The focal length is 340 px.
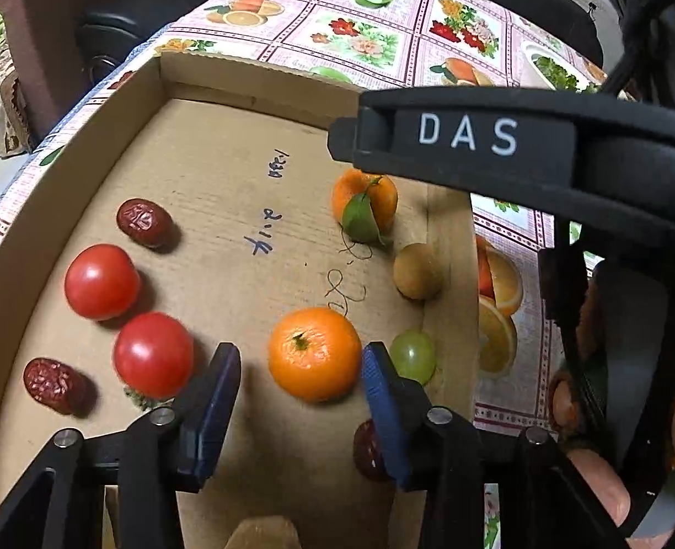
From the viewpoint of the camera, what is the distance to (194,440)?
0.068m

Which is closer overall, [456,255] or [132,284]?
[132,284]

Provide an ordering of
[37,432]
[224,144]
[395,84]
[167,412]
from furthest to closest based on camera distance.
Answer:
[395,84], [224,144], [37,432], [167,412]

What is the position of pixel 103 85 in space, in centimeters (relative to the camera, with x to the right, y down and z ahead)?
(-18.7, -15.5, 19.7)

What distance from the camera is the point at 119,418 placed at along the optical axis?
112mm

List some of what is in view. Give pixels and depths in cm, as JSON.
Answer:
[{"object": "shallow cardboard tray", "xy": [58, 188], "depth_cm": 12.4}, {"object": "plain orange", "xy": [314, 353], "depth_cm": 12.0}, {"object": "kiwi", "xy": [417, 271], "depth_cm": 15.7}, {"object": "half-hidden date", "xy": [366, 450], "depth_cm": 11.8}, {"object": "green grape", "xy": [412, 356], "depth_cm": 14.0}]

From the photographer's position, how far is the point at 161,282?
14.2 cm

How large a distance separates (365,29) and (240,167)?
0.808 feet

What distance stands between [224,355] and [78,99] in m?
1.390

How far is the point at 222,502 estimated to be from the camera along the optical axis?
0.357 ft

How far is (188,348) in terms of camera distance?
113 millimetres

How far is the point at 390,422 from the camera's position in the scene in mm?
84

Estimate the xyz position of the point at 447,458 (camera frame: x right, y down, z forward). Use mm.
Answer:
(25, 40, 65)

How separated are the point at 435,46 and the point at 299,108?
22.9 centimetres

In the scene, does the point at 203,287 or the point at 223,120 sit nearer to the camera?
the point at 203,287

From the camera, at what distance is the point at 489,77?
0.310 metres

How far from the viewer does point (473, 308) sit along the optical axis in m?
0.137

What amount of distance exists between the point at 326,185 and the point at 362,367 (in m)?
0.105
